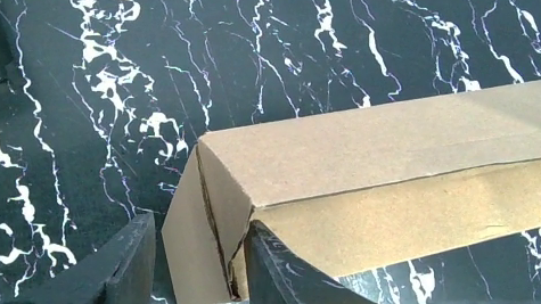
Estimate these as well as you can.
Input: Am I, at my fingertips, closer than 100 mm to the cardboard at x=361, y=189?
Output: yes
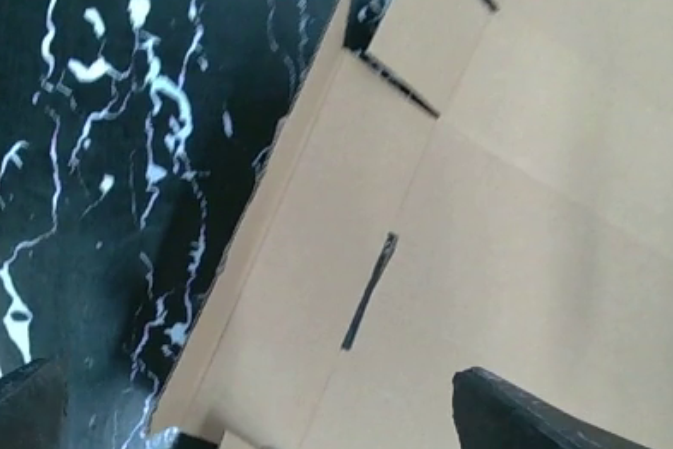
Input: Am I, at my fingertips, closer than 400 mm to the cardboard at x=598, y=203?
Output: yes
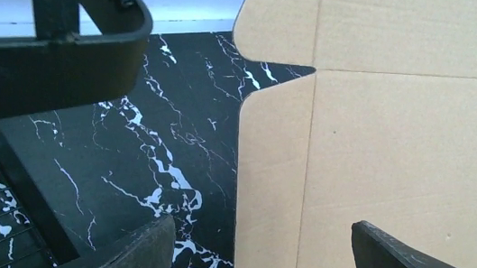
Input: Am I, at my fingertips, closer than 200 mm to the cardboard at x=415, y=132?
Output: yes
